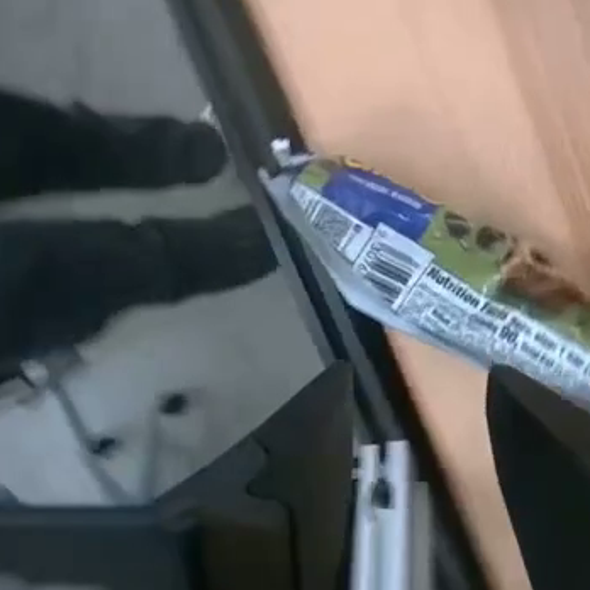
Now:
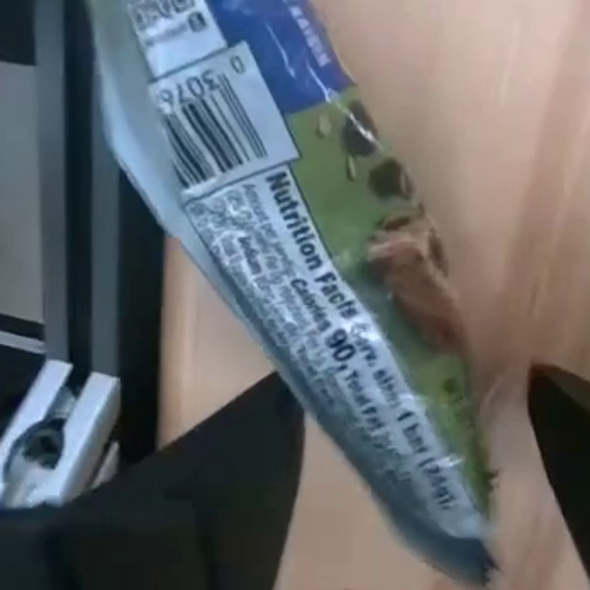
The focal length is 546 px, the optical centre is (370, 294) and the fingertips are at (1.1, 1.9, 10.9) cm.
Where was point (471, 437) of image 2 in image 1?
out of view
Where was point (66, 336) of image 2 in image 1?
[367, 429]
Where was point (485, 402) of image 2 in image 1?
out of view
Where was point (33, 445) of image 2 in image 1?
[374, 496]
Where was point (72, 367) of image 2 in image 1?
[376, 446]
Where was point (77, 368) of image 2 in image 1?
[378, 446]
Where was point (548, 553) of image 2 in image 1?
out of view
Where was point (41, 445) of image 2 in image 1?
[378, 495]
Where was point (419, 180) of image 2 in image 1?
[504, 227]
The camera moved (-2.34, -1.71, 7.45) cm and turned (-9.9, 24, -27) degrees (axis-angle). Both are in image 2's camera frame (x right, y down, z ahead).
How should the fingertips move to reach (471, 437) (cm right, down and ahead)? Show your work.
In image 1: out of view, so can't triangulate
Estimated depth ~ 8.5 cm
Right of the camera = (x - centre x) * depth / focal length = (471 - 370) * 8.5 / 546 = 1.6 cm
Down from the camera = (y - centre y) * depth / focal length = (437 - 294) * 8.5 / 546 = 2.2 cm
Offset = (right, down, depth) - fingertips = (1.6, 2.2, 8.5) - (1.1, 1.9, 10.9) = (0.5, 0.3, -2.4) cm
If I closed now, would that point be between the fingertips? yes
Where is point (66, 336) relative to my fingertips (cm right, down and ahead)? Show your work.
In image 1: (367, 429)
Lens distortion: small
With the camera's turn undone = (367, 429) rotated by (9.9, -24, 27) degrees = (88, 270)
Parallax in y = 270 - 336 = -66 px
Pixels from centre = 270 - 294 = -24 px
Depth = (focal length * move down - pixels from centre * move ahead) / parallax = (546 * (-1.71) - (-24) * 7.45) / (-66) = (-933.66 - (-178.8)) / (-66) = -754.86 / (-66) = 11.4 cm
Right of the camera = (x - centre x) * depth / focal length = (66 - 370) * 11.4 / 546 = -6.3 cm
Down from the camera = (y - centre y) * depth / focal length = (336 - 294) * 11.4 / 546 = 0.9 cm
Offset = (right, down, depth) - fingertips = (-6.3, 0.9, 11.4) - (1.1, 1.9, 10.9) = (-7.4, -1.0, 0.5) cm
If I closed now, would that point be between the fingertips? no
